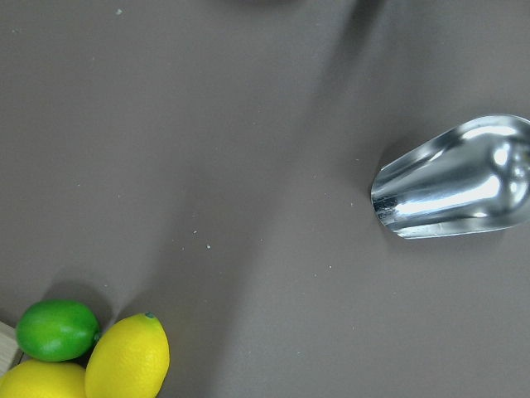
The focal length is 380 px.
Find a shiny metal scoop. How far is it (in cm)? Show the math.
Position in the image: (462, 182)
Edges: (447, 131), (458, 234)
Apparent size = √((458 − 447)² + (234 − 131)²) = 104 px
Real size ≈ 9.4 cm
Depth = focal length × real size / apparent size = 380 × 9.4 / 104 = 34.3 cm
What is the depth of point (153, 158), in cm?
37.2
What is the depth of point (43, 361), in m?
0.34
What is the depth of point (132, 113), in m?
0.37
